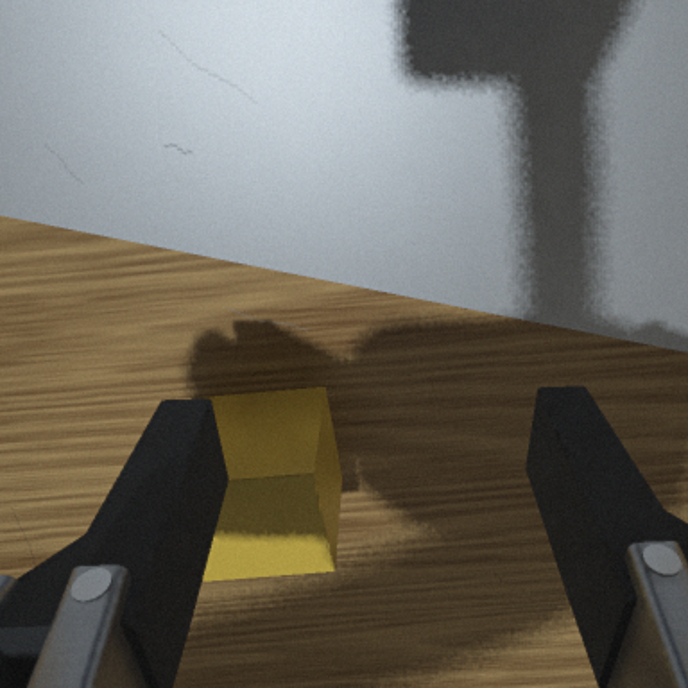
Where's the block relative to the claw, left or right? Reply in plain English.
That's left.
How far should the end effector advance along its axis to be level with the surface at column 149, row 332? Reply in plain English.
About 1.5 inches along the axis.
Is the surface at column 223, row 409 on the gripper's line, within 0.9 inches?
no
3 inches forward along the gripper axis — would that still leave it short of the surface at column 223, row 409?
no
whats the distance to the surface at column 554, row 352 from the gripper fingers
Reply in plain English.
My estimate: 2.3 inches.
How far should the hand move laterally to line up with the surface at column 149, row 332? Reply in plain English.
Best guess: 2.2 inches left.
